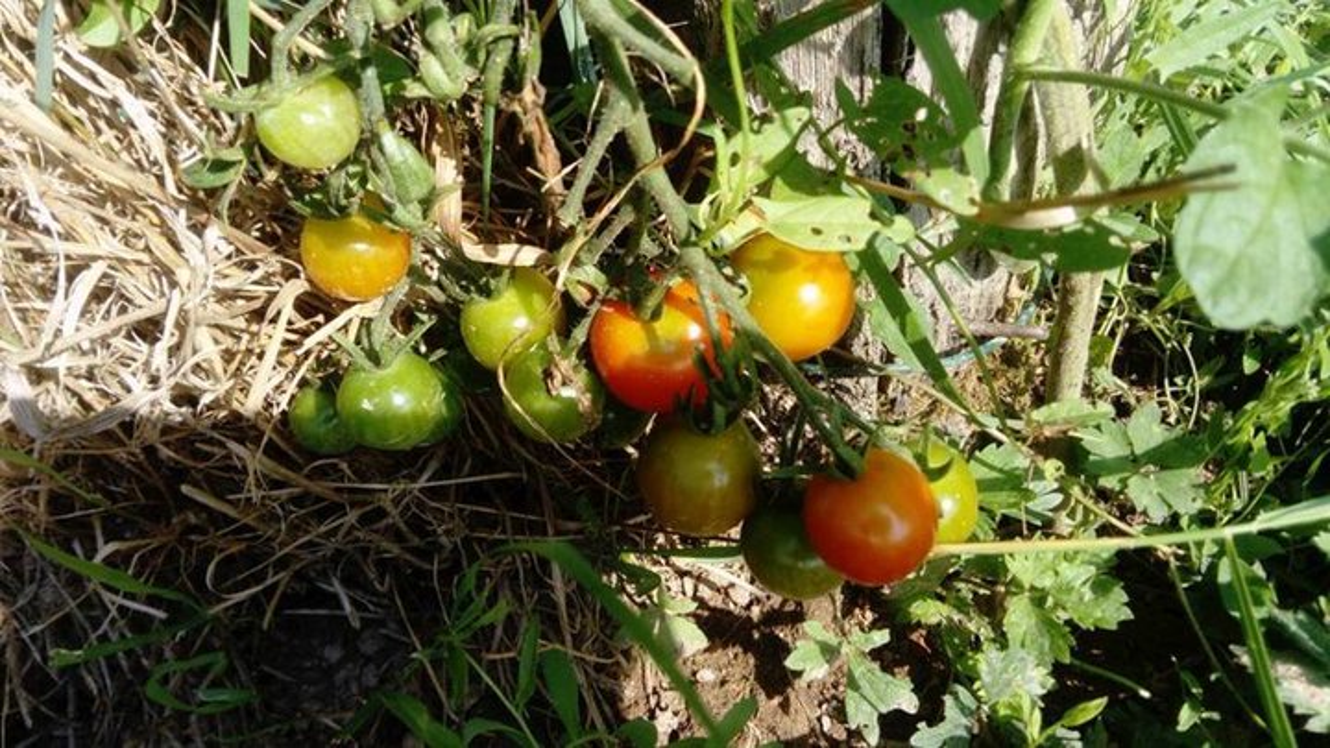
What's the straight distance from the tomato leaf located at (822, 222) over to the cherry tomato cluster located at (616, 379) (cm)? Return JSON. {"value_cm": 5.6}
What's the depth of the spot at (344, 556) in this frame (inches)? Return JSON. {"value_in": 16.6}
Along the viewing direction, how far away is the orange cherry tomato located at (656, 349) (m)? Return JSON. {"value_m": 0.326}
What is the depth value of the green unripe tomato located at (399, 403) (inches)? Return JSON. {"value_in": 14.0}
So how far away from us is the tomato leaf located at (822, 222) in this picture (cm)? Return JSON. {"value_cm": 32.1}
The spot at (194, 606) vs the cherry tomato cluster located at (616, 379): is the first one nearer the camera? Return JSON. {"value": false}
